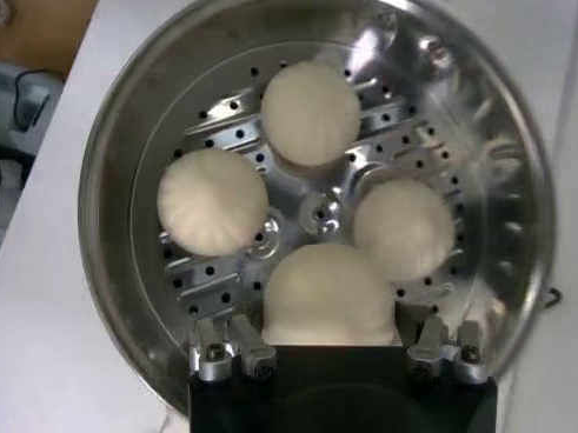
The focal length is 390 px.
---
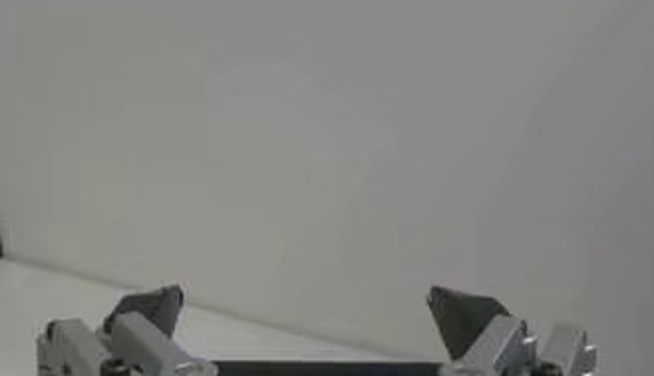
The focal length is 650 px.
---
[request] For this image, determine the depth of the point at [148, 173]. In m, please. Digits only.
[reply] 0.585
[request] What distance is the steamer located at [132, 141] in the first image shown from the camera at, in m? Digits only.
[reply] 0.268
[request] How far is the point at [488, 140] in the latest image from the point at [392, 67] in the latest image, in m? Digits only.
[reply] 0.097
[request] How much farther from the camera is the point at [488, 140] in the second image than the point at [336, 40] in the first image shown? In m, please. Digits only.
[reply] 0.224
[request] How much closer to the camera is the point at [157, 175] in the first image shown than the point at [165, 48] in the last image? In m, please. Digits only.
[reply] 0.261
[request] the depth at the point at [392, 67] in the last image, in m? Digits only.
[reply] 0.531
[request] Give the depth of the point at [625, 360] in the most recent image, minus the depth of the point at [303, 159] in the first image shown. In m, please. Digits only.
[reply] 0.274
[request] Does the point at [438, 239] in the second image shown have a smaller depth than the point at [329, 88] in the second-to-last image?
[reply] no
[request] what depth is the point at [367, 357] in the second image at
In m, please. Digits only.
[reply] 0.583
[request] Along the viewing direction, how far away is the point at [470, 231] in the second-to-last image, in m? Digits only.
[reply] 0.304
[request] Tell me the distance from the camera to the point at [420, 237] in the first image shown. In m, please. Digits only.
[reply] 0.260
